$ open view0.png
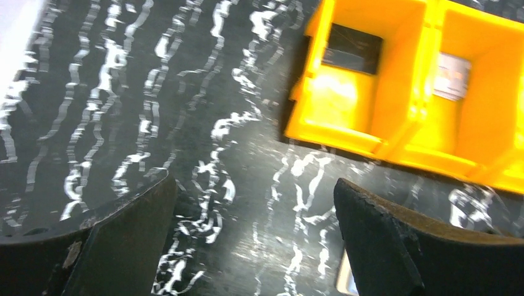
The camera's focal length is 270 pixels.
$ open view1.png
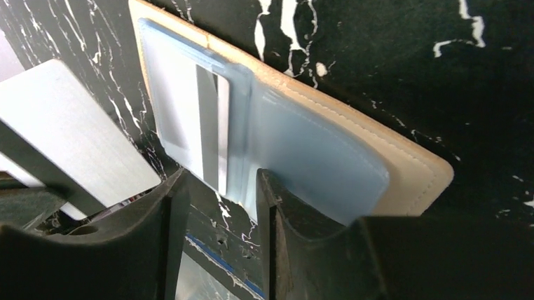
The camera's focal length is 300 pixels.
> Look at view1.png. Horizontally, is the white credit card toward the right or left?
Left
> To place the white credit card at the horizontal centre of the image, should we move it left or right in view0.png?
Left
